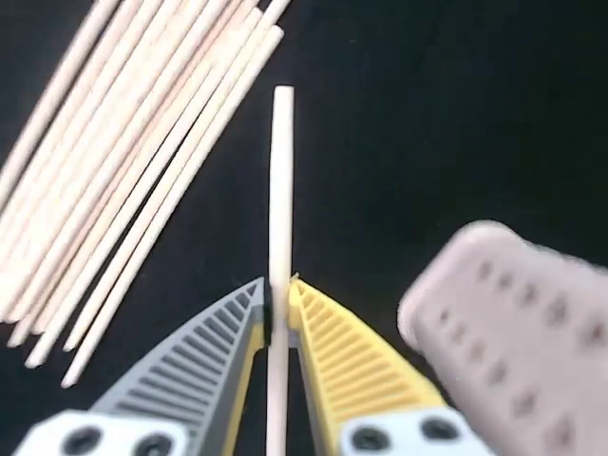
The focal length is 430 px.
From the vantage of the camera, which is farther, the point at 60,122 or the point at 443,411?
the point at 60,122

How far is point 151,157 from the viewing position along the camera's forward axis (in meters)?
0.191

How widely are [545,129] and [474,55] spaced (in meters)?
0.048

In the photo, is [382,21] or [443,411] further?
[382,21]

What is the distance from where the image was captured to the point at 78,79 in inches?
7.21

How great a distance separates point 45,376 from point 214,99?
15.7cm

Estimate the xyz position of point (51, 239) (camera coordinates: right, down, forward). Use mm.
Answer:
(-110, 8, 197)

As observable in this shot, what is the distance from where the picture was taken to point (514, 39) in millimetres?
187

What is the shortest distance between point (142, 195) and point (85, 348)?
0.081 m

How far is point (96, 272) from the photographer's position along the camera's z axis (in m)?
0.201

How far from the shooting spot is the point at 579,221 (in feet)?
0.677

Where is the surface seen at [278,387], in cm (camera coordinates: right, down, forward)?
(-0.5, 5.4, 14.2)

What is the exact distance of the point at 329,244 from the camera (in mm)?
203

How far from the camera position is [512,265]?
164 millimetres

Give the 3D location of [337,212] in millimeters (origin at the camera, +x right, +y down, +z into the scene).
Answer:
(21, -5, 200)

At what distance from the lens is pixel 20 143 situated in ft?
0.616

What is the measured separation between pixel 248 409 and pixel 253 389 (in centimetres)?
1.3

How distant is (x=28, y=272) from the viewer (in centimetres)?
20.0

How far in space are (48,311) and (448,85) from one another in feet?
0.690

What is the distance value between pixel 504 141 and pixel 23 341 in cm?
24.4

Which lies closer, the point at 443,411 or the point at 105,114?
the point at 443,411
